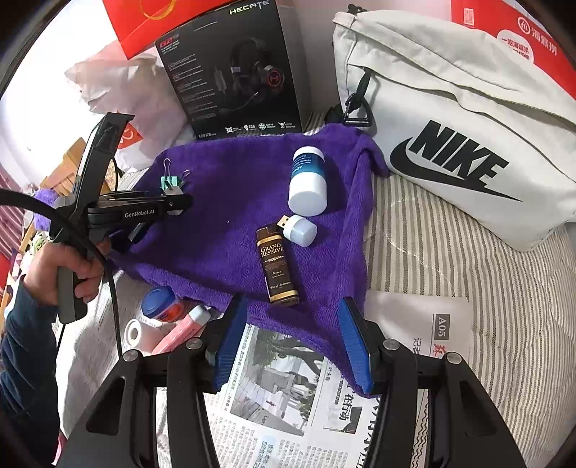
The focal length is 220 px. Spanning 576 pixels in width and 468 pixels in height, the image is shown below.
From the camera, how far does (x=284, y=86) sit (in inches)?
9.98

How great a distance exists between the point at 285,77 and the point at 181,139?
240 millimetres

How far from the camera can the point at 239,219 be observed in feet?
0.763

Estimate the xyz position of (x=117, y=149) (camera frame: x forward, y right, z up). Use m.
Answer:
(0.307, -0.347, 0.190)

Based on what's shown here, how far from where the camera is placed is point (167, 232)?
24.7 cm

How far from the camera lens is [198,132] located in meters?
0.352

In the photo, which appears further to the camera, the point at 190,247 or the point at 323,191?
the point at 190,247

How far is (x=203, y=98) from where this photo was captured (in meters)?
0.286

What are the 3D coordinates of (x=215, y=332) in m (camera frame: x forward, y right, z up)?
(0.079, -0.030, -0.035)

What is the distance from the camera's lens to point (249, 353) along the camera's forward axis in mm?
159

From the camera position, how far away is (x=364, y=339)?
0.082 metres

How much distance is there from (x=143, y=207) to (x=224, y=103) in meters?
0.232

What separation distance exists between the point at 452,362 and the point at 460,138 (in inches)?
6.87

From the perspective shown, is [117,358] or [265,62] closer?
[117,358]

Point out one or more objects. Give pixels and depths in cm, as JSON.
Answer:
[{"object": "blue-lidded jar", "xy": [160, 310], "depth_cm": 16.1}, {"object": "newspaper", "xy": [288, 414], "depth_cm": 12.8}]

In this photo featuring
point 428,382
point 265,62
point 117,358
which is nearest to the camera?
point 428,382

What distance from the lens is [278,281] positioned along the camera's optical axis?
174mm

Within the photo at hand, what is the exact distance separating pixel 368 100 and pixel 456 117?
0.291 ft
